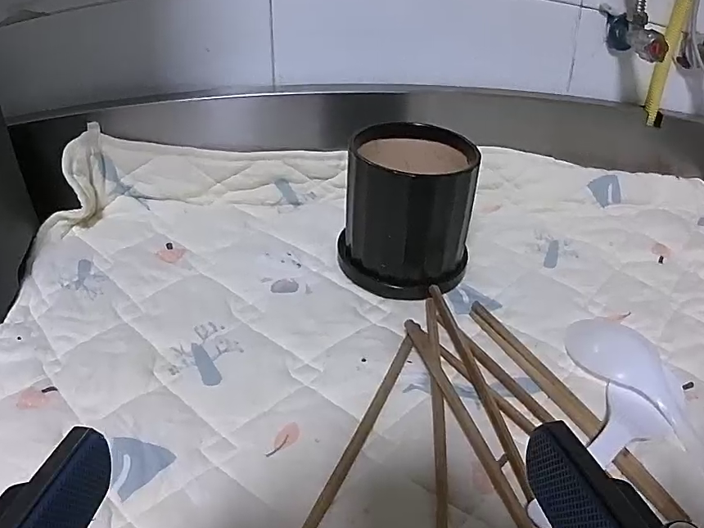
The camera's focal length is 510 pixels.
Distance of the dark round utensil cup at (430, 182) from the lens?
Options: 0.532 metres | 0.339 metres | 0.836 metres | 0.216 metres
0.339 metres
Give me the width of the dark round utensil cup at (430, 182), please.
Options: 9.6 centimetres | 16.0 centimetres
9.6 centimetres
